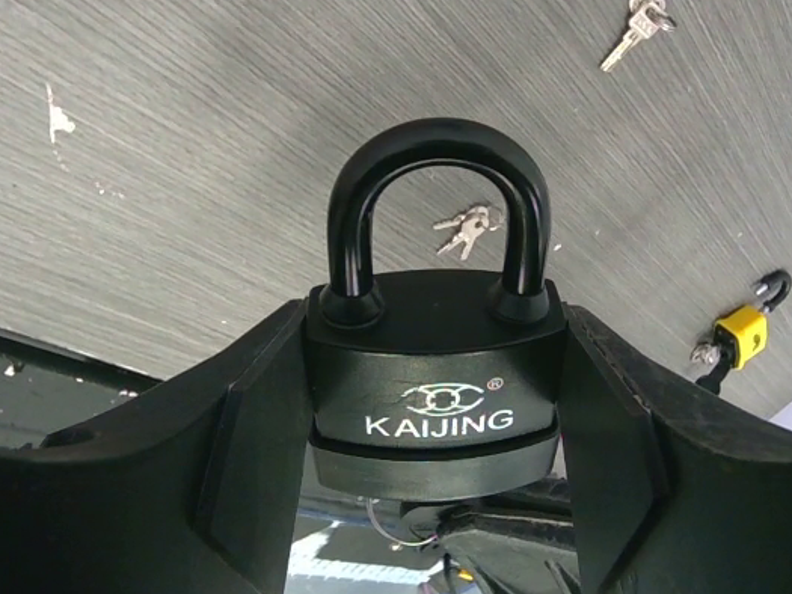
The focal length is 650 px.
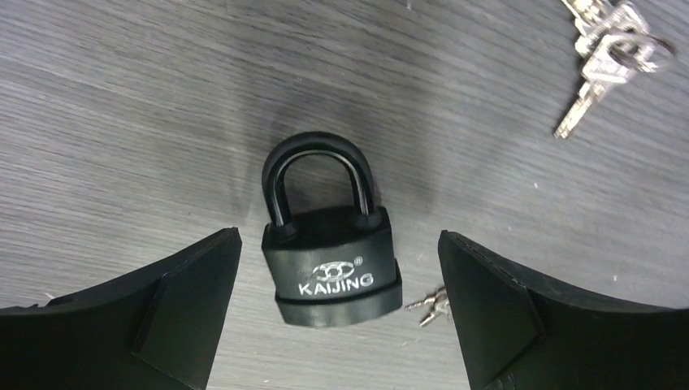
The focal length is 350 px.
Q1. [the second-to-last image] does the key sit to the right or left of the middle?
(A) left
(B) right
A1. (B)

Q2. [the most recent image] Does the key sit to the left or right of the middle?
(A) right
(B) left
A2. (A)

